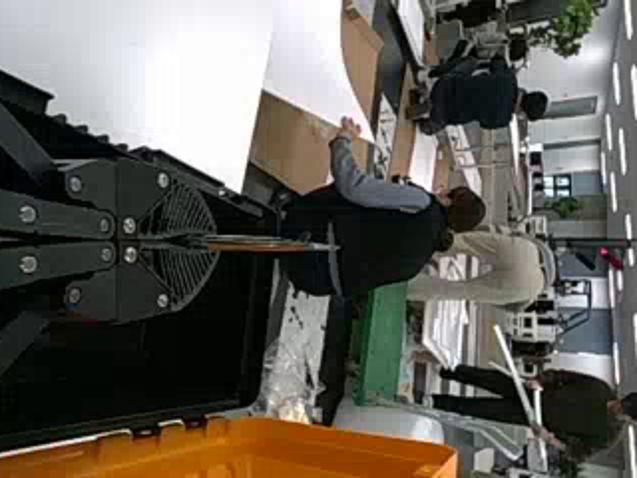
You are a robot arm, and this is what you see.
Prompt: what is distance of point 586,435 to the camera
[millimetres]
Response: 3193

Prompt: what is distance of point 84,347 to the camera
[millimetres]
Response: 402

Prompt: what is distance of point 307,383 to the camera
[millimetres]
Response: 2051

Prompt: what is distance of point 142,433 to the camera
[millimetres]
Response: 287

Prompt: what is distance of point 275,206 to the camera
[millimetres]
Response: 1916

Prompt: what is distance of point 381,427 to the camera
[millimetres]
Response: 2094

